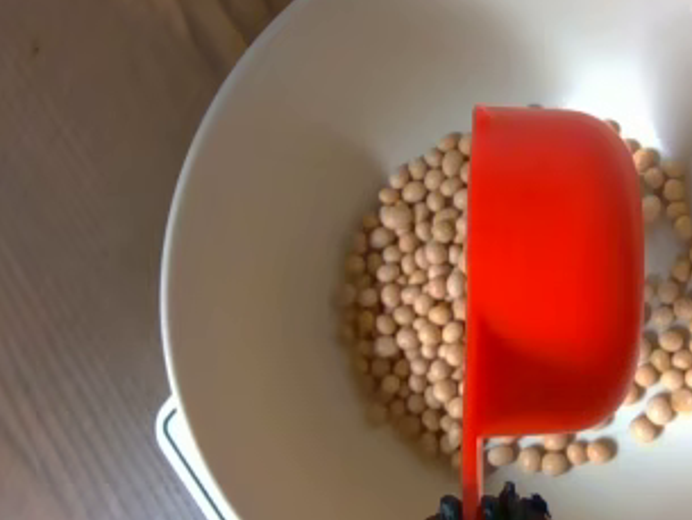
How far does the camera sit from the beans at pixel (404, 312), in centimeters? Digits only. 22.2
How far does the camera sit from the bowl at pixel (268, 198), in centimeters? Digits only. 21.1
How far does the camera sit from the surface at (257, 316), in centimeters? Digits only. 21.0
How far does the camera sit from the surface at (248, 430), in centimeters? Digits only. 19.4
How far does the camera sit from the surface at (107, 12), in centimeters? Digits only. 35.5
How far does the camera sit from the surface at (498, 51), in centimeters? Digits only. 20.3
